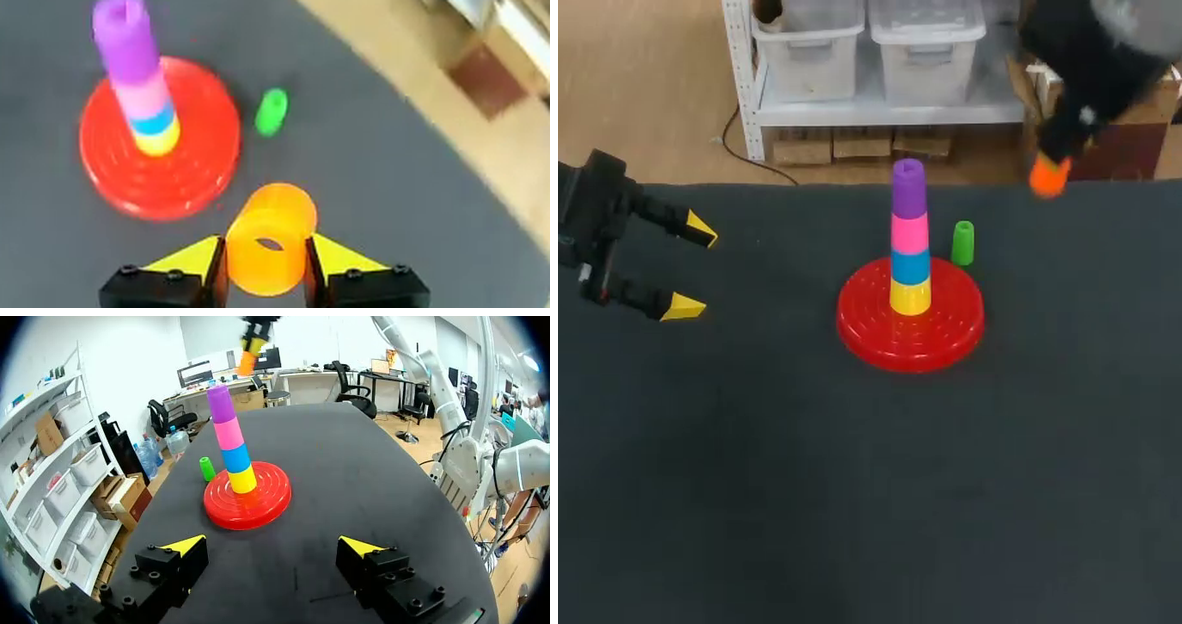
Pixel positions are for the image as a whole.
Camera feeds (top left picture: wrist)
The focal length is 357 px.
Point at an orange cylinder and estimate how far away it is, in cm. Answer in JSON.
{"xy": [268, 226], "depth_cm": 10.7}
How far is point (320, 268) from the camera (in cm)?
9.4
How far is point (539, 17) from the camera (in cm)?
104.5
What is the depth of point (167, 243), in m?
0.331
